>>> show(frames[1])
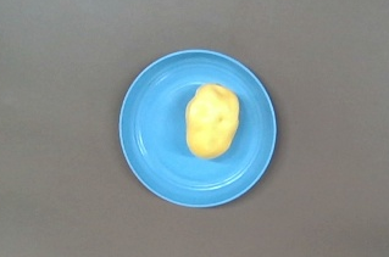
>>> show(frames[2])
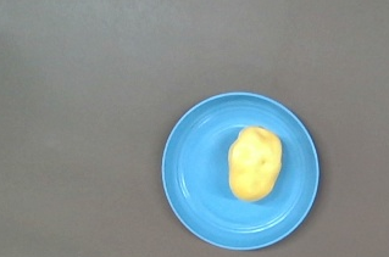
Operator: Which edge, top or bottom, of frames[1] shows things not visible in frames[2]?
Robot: Bottom.
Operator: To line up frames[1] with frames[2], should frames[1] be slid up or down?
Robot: Down.
